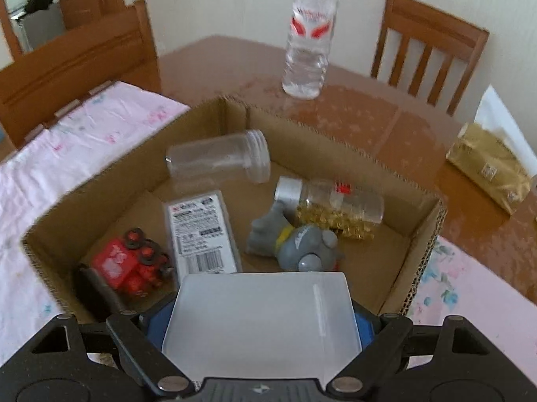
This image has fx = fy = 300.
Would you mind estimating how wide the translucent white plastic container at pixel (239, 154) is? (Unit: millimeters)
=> approximately 40 millimetres
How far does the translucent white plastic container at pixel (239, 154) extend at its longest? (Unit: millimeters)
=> approximately 88 millimetres
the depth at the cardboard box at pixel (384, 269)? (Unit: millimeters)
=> approximately 244 millimetres
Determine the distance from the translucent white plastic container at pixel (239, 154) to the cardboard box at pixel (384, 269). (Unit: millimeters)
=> approximately 163 millimetres
